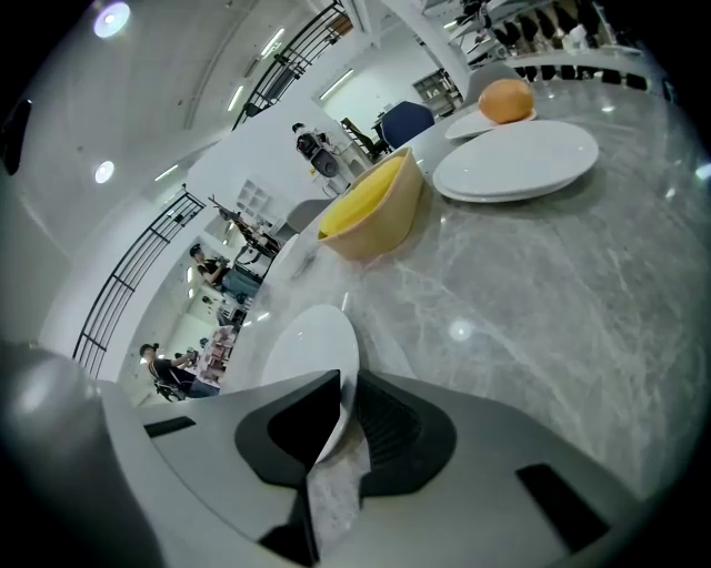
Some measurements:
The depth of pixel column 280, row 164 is 103.0 inches.
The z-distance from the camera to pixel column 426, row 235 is 5.6 inches.
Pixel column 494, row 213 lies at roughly 3.9 inches from the camera.
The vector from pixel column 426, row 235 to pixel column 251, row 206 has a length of 169.3 inches.
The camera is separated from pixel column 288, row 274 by 12.1 inches.
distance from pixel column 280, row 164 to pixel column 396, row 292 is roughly 145.8 inches
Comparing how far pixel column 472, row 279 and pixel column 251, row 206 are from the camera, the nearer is pixel column 472, row 279.
